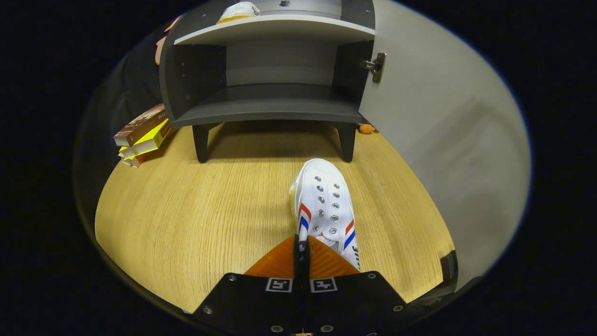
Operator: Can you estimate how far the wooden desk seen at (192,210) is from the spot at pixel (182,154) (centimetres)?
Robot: approximately 19.8 centimetres
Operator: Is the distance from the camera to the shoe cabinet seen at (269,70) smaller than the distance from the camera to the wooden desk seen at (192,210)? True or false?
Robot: false
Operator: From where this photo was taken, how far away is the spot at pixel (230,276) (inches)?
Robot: approximately 2.5 inches
